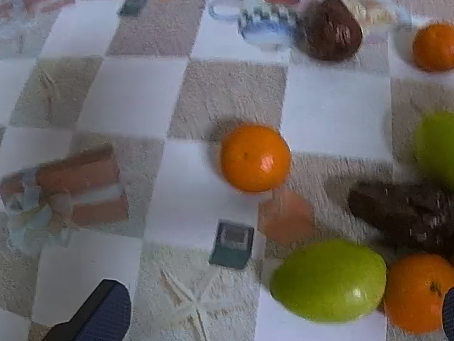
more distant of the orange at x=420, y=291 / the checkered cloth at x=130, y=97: the checkered cloth
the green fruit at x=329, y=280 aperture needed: 5.3 cm
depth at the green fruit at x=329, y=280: 15.5 cm
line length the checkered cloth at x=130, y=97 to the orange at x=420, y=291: 20.3 cm
